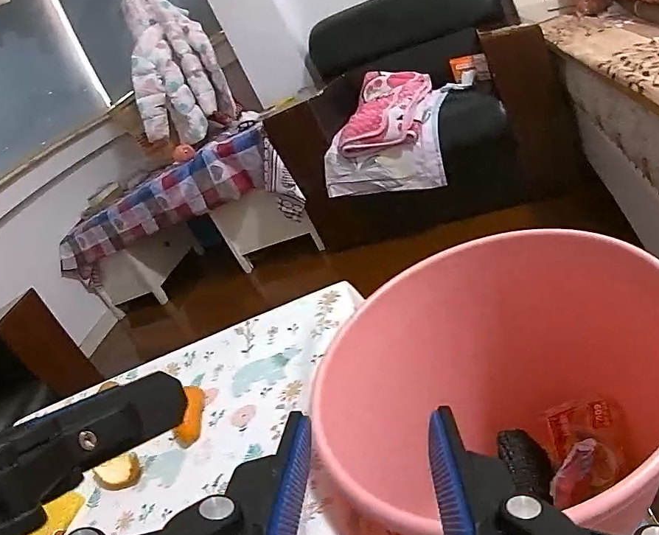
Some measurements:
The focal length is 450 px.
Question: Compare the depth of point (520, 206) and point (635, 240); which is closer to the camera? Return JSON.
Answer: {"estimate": "point (635, 240)"}

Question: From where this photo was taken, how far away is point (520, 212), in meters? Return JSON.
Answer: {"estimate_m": 1.28}

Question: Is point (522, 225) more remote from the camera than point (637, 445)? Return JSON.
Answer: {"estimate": true}

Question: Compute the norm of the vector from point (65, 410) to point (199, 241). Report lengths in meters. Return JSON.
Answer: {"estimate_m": 2.33}

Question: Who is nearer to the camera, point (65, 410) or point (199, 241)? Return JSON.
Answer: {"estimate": "point (65, 410)"}

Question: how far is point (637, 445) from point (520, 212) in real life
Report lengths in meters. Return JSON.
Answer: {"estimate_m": 1.11}

